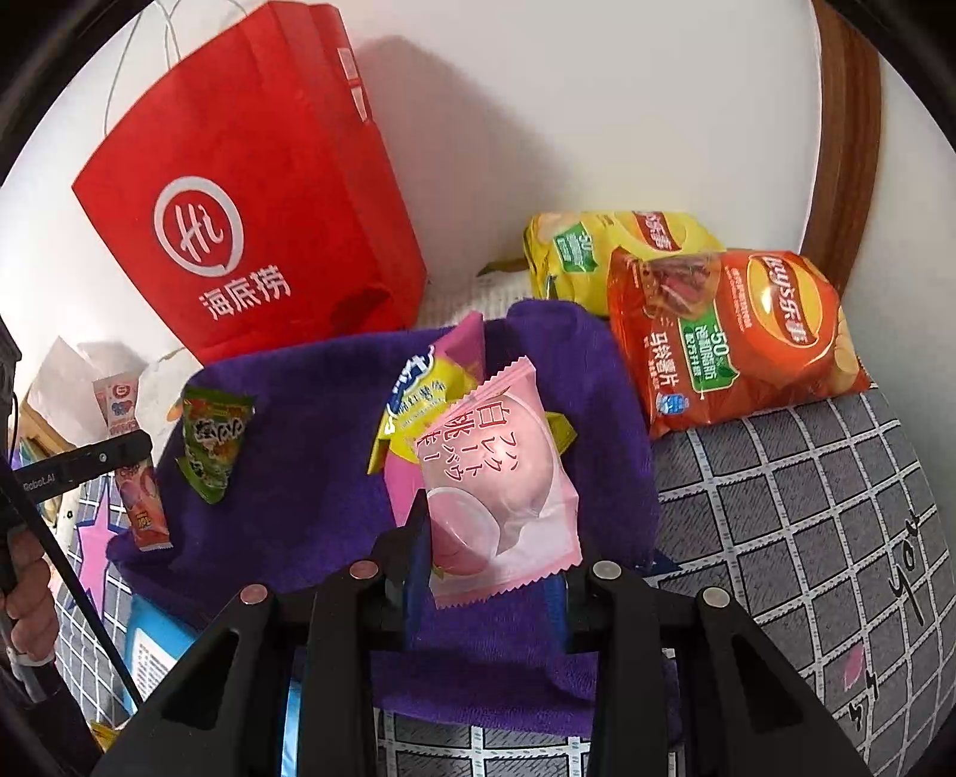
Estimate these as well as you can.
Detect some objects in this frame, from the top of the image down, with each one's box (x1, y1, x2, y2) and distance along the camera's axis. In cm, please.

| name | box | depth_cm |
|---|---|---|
| yellow chip bag | [524, 212, 724, 317] | 23.3 |
| red chip bag | [608, 248, 870, 439] | 17.3 |
| purple towel | [108, 301, 658, 735] | 20.4 |
| green snack packet | [177, 386, 255, 504] | 21.4 |

